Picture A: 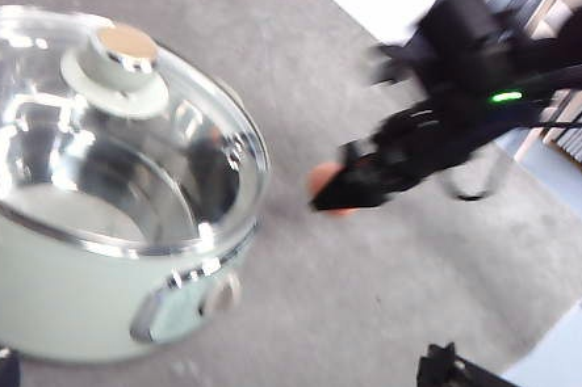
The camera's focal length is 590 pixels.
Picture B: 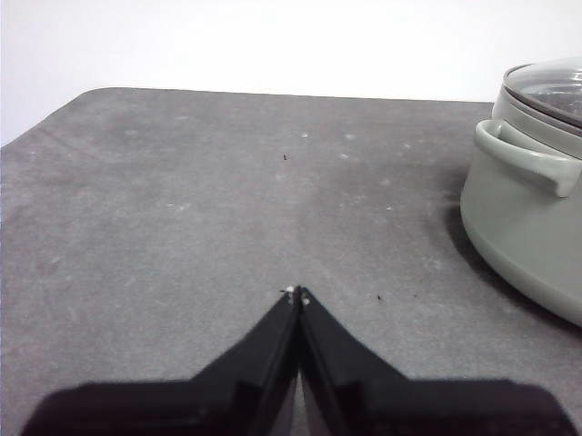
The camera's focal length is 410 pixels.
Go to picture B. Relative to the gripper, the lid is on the right.
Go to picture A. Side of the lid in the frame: left.
